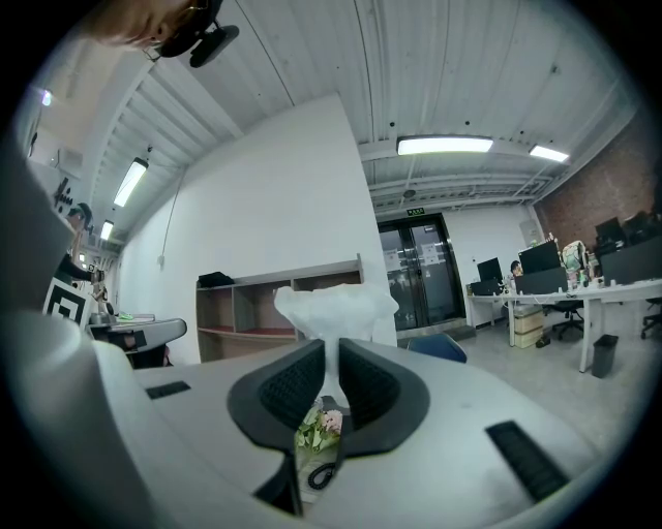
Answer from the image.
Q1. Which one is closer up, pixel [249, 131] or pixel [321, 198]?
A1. pixel [321, 198]

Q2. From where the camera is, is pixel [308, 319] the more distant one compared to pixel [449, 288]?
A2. no

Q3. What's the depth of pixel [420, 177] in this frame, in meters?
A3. 2.237 m

